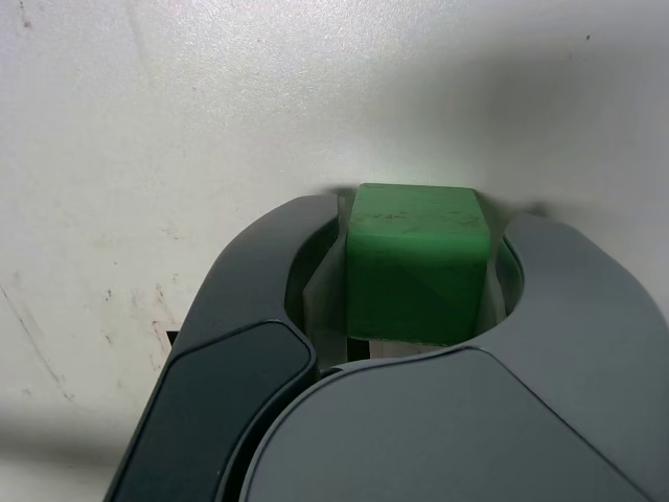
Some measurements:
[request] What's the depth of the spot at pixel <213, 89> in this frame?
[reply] 14 centimeters
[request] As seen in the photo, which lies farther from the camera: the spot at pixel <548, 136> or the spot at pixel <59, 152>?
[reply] the spot at pixel <59, 152>
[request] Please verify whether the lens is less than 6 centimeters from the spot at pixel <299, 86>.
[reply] no
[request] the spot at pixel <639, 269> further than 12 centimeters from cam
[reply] yes
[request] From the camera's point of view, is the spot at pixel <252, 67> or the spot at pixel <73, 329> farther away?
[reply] the spot at pixel <73, 329>
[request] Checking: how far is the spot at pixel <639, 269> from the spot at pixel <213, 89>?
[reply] 16 centimeters
